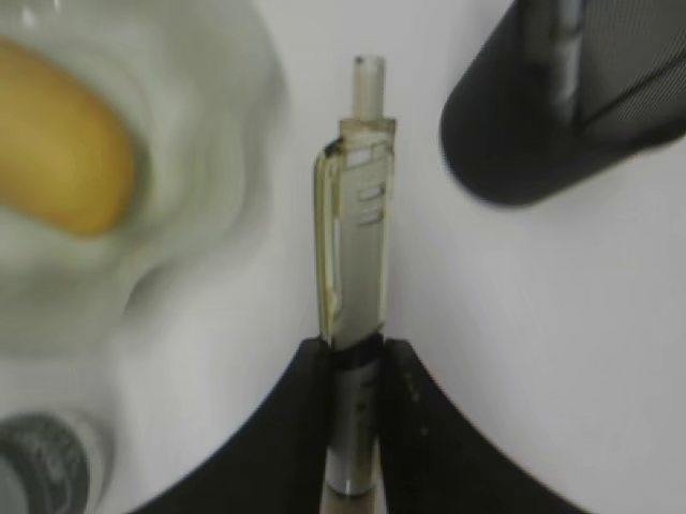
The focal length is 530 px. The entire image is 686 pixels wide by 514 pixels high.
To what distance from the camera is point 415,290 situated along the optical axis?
0.264 meters

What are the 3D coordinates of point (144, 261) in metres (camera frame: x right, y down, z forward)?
(-0.096, 0.012, 0.257)

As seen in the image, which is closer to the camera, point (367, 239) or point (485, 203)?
point (367, 239)

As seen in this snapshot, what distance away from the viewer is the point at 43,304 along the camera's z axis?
25.1cm

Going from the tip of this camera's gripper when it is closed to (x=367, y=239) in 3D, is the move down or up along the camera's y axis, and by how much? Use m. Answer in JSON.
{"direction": "up", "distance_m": 0.031}

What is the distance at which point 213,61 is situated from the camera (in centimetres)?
26.0

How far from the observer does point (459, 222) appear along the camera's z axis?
268mm

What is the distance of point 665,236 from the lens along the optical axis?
0.897 ft

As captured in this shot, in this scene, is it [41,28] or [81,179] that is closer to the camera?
[81,179]

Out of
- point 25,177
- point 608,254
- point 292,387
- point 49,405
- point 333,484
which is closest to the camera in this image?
point 292,387

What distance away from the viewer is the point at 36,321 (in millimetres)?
250

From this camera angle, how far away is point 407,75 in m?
0.272

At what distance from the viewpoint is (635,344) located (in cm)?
26.8

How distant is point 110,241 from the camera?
0.840 feet

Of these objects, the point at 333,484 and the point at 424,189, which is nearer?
the point at 333,484

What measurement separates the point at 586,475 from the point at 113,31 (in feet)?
1.045

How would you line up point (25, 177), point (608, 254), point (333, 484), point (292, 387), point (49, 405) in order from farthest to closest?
point (608, 254) → point (49, 405) → point (25, 177) → point (333, 484) → point (292, 387)

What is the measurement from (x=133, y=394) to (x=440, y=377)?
0.147 metres

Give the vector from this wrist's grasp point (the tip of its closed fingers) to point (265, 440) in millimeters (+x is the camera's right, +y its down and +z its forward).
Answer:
(-14, -2, -43)

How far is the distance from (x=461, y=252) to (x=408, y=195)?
1.54 inches

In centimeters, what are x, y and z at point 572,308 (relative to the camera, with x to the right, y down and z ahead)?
(11.6, 3.6, 26.8)

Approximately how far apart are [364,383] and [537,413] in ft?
0.611

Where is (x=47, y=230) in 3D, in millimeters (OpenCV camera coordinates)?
(-136, -3, 244)

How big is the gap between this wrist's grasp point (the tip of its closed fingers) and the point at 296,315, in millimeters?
141

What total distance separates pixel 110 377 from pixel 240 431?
0.197 metres

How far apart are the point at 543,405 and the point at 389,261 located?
4.08 inches

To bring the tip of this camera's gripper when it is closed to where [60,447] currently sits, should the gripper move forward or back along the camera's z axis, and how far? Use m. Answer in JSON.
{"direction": "forward", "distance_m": 0.079}
